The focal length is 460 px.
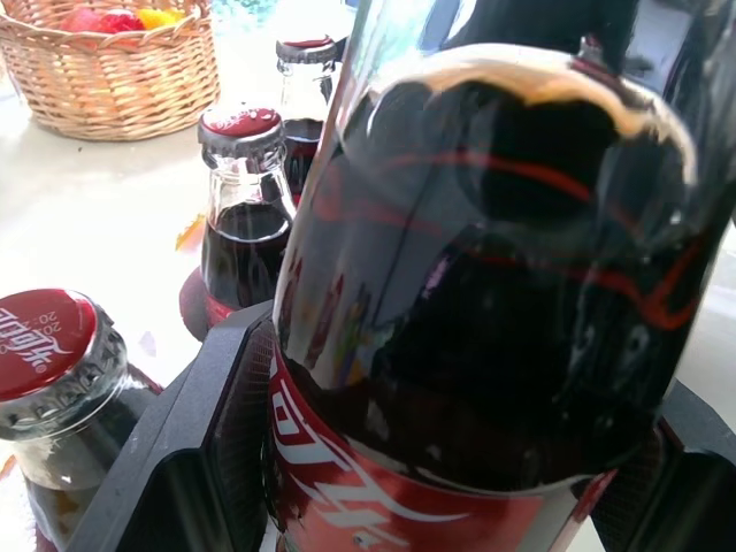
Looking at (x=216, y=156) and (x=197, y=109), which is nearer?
(x=216, y=156)

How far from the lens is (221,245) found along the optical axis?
17.3cm

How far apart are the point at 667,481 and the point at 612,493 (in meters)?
0.01

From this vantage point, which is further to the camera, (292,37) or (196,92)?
(196,92)

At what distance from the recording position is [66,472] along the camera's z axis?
0.10m

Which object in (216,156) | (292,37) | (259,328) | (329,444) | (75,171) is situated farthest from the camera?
(75,171)

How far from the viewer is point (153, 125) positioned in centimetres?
45.5

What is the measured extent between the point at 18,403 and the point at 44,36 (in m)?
0.43

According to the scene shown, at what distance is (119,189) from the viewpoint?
402mm

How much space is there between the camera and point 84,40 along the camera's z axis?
38.5cm

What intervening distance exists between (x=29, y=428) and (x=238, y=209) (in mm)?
95

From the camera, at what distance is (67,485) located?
4.14 inches

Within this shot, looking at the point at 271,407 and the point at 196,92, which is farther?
the point at 196,92

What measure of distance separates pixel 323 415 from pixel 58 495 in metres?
0.09

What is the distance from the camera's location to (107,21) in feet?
1.51

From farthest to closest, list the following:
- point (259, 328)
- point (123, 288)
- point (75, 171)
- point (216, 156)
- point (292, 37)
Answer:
point (75, 171) → point (123, 288) → point (292, 37) → point (216, 156) → point (259, 328)

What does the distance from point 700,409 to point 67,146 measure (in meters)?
0.53

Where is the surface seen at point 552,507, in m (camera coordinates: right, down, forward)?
(0.025, 0.031, 0.060)

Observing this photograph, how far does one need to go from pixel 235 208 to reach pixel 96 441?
88mm

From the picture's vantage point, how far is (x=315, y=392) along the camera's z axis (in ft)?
0.20

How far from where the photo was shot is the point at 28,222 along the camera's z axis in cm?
36.5

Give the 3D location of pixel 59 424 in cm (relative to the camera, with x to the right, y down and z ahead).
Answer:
(-6.2, 2.9, 9.0)

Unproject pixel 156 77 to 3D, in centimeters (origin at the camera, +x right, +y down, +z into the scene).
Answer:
(-19.9, -19.0, 42.6)
